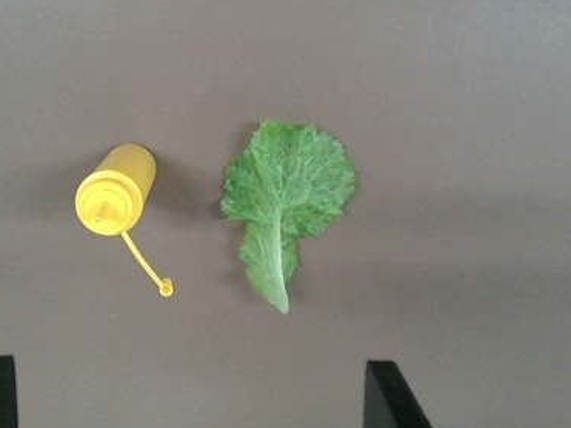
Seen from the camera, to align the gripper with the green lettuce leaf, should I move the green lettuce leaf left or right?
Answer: left
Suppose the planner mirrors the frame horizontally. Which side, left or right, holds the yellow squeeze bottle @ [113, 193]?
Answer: right
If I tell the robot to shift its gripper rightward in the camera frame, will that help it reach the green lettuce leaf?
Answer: yes
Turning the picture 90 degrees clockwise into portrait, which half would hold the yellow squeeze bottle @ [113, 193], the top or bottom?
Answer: top
